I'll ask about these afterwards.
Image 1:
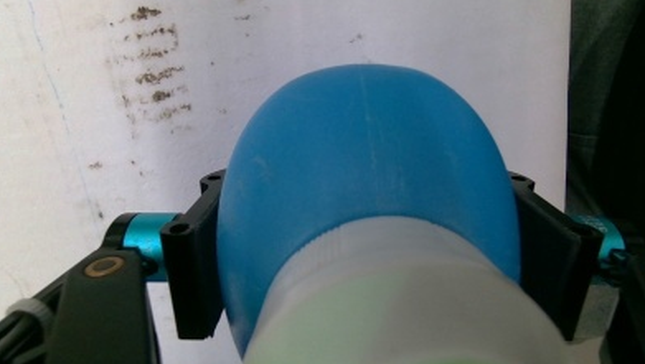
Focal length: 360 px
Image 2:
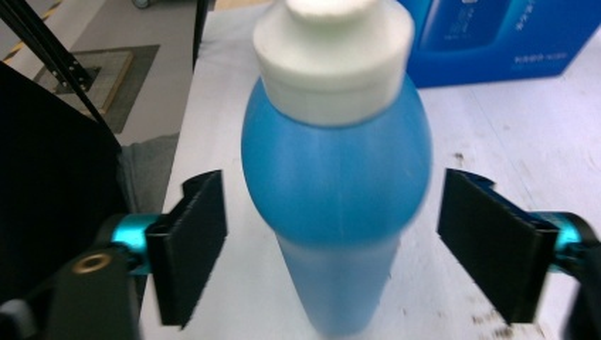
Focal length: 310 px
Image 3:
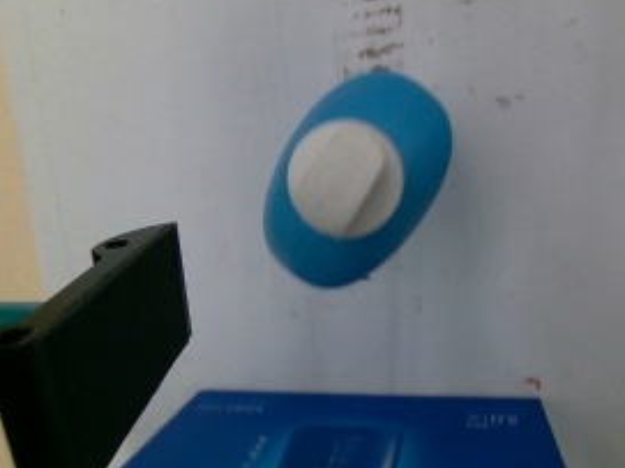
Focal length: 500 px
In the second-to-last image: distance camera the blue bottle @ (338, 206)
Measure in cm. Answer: Depth: 6.9 centimeters.
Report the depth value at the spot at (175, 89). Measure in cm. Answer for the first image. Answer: About 20.9 centimeters from the camera.
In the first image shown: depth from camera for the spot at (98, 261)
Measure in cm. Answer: Approximately 7.3 centimeters.
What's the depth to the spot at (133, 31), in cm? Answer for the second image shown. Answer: The depth is 161.1 centimeters.
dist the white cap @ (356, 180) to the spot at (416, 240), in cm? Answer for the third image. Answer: That's roughly 18.6 centimeters.
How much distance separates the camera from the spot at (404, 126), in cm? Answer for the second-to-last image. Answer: Roughly 7.0 centimeters.
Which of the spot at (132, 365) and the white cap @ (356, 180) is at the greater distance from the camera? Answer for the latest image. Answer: The white cap @ (356, 180) sits farther back.
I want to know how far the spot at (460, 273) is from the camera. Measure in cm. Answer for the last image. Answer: 32.2 centimeters, roughly.
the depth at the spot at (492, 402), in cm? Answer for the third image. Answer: 32.1 centimeters, roughly.
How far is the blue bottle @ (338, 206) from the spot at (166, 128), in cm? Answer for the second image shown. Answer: Approximately 123.3 centimeters.
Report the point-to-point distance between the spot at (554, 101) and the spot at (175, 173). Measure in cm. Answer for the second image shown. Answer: 36.1 centimeters or so.
